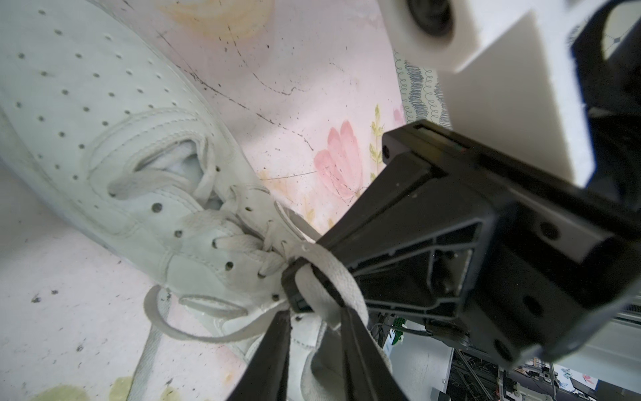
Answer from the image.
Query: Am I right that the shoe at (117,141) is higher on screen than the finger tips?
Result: Yes.
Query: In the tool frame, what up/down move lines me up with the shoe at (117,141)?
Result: Up: 6.6 centimeters.
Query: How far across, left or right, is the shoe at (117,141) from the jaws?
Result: Left: 7.9 centimeters.
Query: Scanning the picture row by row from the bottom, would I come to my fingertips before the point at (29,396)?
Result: No.
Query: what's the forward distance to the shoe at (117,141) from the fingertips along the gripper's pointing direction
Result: 2.7 centimeters.
